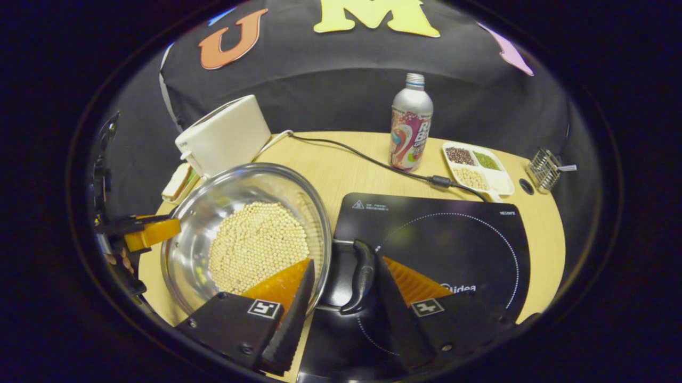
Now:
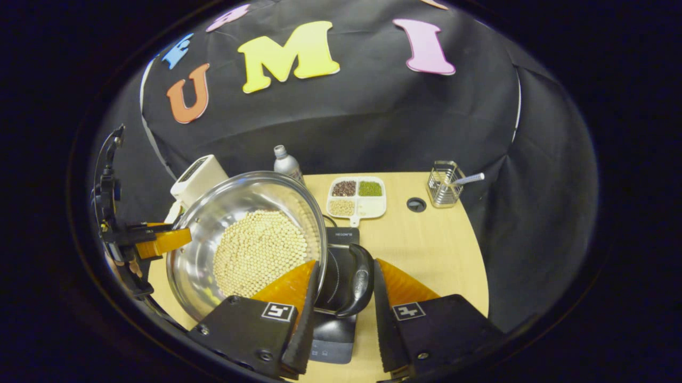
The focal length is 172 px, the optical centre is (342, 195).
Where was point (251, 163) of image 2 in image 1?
[303, 113]
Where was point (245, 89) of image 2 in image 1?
[316, 28]
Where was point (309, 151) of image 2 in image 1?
hidden
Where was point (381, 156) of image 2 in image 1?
[470, 130]
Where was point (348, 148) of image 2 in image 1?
[440, 114]
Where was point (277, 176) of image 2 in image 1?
moved
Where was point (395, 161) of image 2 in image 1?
[480, 140]
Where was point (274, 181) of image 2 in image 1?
moved
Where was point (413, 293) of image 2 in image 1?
on the gripper
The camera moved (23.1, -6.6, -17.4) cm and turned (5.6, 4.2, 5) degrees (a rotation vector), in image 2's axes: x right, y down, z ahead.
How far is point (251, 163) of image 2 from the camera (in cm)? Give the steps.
In image 1: (303, 113)
Lens distortion: too large to triangulate
Depth by eye ≈ 71.8 cm
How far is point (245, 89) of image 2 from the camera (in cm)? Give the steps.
In image 1: (316, 28)
Lens distortion: too large to triangulate
Depth by eye ≈ 45.2 cm
